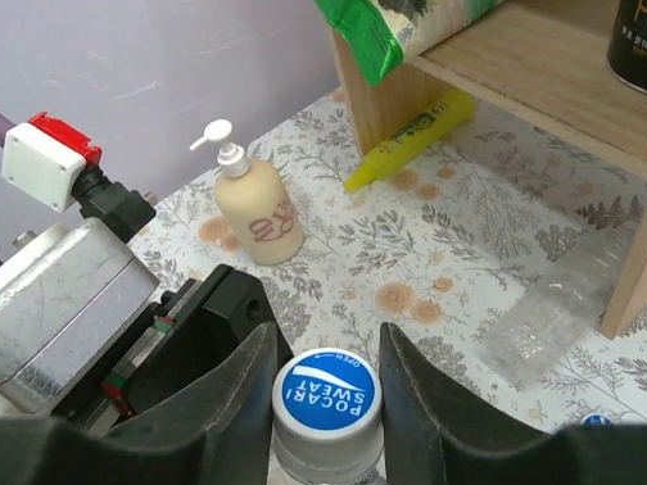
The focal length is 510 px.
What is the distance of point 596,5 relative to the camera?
441 mm

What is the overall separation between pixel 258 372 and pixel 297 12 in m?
0.752

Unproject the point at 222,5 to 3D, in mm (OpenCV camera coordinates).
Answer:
(-136, -320, 699)

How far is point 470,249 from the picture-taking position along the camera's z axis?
57.3cm

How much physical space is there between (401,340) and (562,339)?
0.386 meters

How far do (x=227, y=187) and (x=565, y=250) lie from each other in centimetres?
37.3

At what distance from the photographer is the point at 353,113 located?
64.8 centimetres

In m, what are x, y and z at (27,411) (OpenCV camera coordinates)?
(-0.063, 0.036, 0.106)

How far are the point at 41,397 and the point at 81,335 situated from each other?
0.050 ft

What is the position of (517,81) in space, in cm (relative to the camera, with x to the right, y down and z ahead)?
(15.5, -12.8, 40.4)

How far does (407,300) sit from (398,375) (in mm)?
450

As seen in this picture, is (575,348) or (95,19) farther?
(95,19)

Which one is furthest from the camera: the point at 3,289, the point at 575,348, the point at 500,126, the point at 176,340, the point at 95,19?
the point at 500,126

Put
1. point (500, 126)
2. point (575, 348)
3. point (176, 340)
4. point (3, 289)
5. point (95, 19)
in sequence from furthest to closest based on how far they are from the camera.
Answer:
point (500, 126)
point (95, 19)
point (575, 348)
point (176, 340)
point (3, 289)

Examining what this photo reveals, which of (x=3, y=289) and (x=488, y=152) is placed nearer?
(x=3, y=289)

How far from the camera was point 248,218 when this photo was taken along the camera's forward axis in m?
0.562

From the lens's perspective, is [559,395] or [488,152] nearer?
[559,395]

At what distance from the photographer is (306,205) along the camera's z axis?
0.682m

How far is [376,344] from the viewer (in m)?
0.528

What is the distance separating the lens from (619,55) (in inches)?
14.46

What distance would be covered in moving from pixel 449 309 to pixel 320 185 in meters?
0.265

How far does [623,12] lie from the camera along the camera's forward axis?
0.352 m

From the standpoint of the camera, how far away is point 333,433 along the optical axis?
117mm
